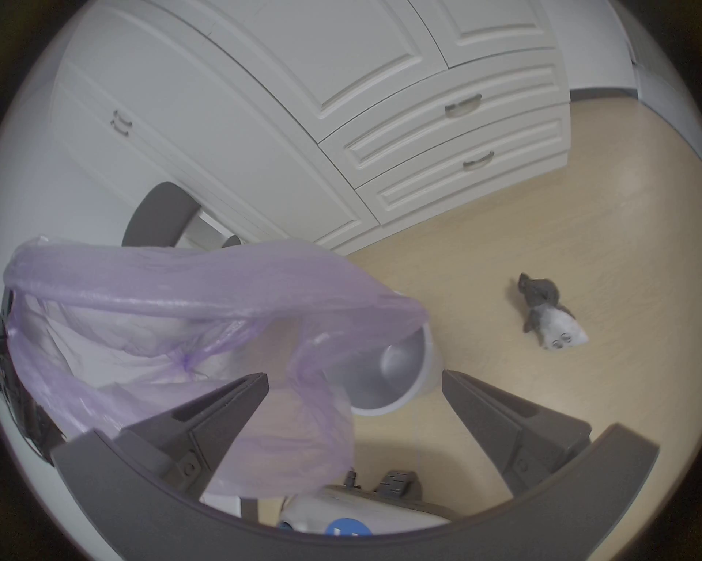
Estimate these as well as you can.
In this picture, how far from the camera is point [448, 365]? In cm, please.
42.4
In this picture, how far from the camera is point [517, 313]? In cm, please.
37.5
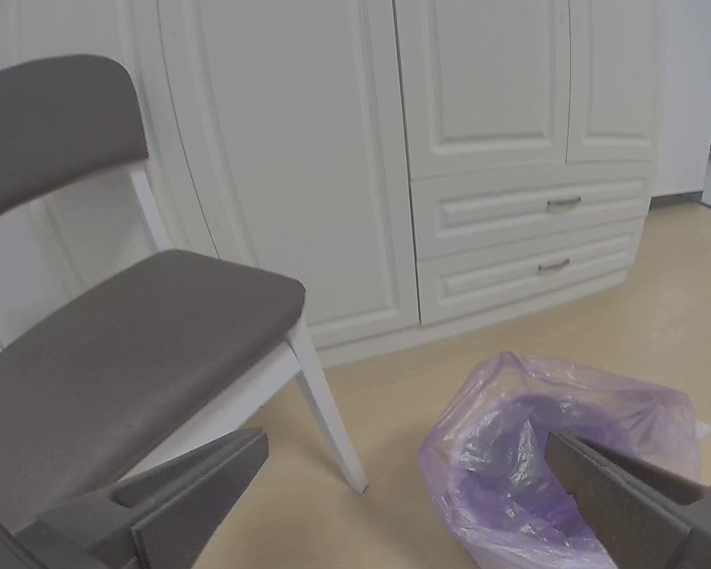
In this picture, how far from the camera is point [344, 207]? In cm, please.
58.8
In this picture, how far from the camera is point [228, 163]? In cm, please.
51.8
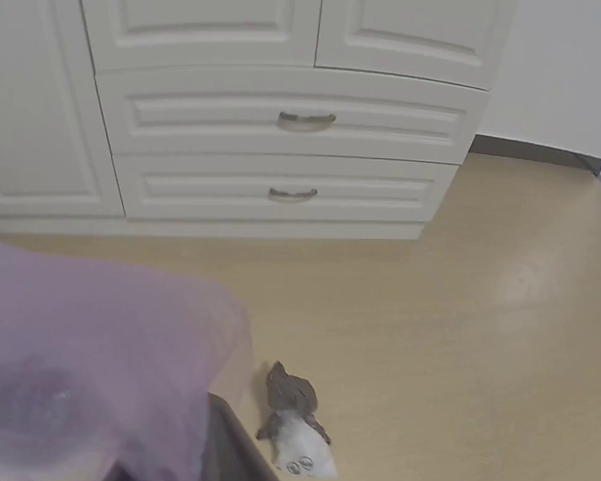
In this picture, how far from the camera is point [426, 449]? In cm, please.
57.1
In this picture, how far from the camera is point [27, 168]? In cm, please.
54.7
